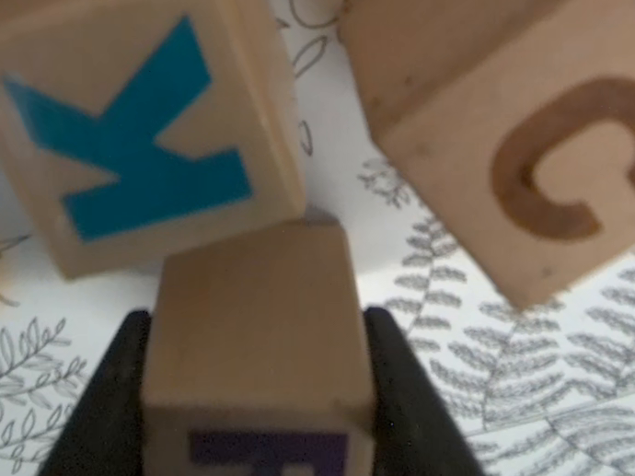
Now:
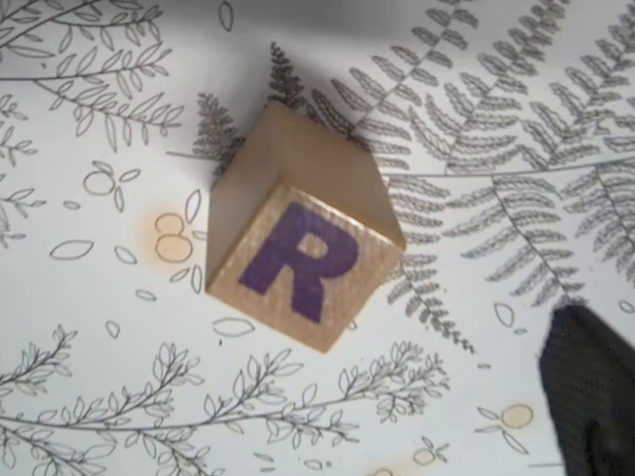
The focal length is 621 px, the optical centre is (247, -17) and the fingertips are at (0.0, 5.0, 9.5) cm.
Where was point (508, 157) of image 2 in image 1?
[559, 396]
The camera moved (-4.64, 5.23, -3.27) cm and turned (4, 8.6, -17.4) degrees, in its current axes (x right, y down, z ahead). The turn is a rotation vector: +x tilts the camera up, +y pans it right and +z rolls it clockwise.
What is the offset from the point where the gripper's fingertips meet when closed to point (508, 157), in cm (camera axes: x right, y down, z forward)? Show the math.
Same point in image 1: (559, 396)
Lens distortion: small
With the camera's turn undone = (559, 396) rotated by (-4, -8.6, 17.4) degrees = (323, 502)
Shift in y = 502 - 157 = 345 px
Pixels from centre = 502 - (-17) = 519 px
Depth = (focal length × move down - pixels from centre × move ahead) / shift = (621 × 5.23 - 519 × (-3.27)) / 345 = (3247.83 - (-1697.13)) / 345 = 4944.96 / 345 = 14.3 cm
Right of the camera ≈ 6.0 cm
Down from the camera ≈ 3.8 cm
Offset = (right, down, depth) - fingertips = (6.0, 3.8, 14.3) - (0.0, 5.0, 9.5) = (6.0, -1.2, 4.8) cm
Between the fingers? no
